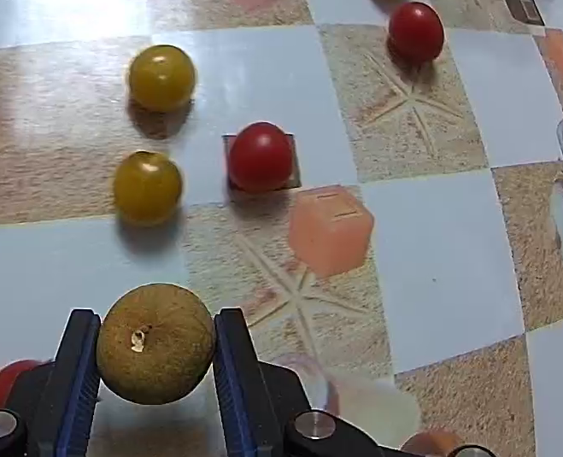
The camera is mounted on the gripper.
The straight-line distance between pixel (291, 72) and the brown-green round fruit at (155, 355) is 12.2 centimetres.
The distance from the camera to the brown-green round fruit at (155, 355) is 10.2 centimetres.
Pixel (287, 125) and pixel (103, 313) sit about 8.8 centimetres from each other.
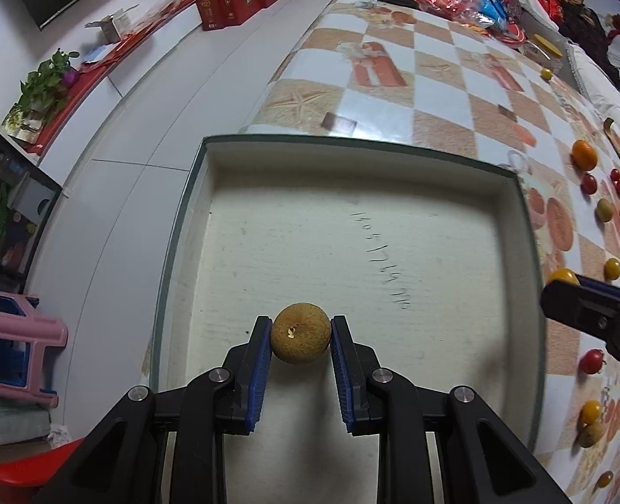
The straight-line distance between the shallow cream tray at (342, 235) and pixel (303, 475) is 14.3 centimetres.
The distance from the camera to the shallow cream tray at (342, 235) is 15.7 centimetres.
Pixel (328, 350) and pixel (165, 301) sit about 8.7 centimetres from each other.
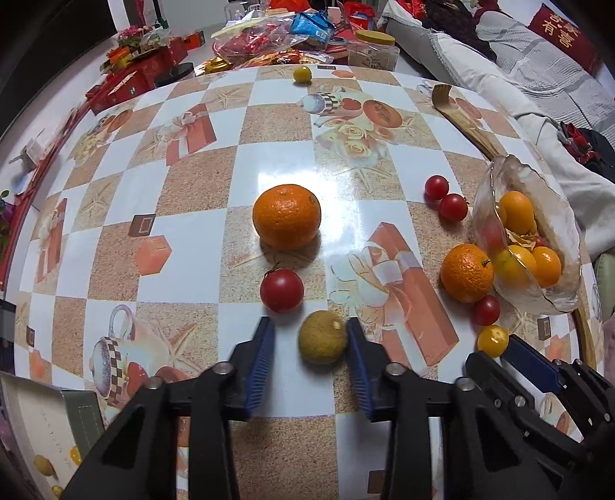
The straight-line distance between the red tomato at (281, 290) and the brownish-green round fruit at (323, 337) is 3.0 centimetres.
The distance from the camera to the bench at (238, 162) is 17.0 centimetres.
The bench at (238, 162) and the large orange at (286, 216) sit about 8.8 centimetres from each other.
